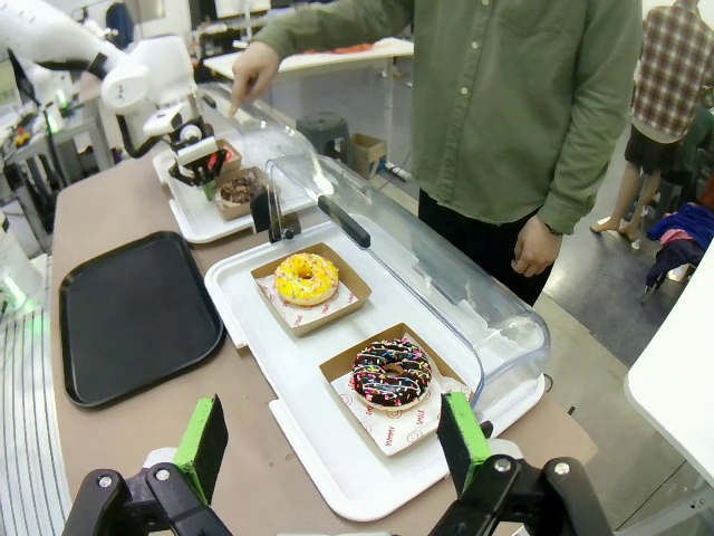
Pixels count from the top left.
**How far away does the spot at <31, 455> sit from the point where this was shot, in mm? Tell me briefly.**
I'd estimate 498 mm.

**Of the two, the spot at <701, 317> and the spot at <11, 357>, which one is farther back? Tell me briefly.**
The spot at <11, 357> is deeper.

**Of the spot at <54, 345> and the spot at <327, 128>, which lies nearer to the camera? Tell me briefly.**
The nearer one is the spot at <54, 345>.

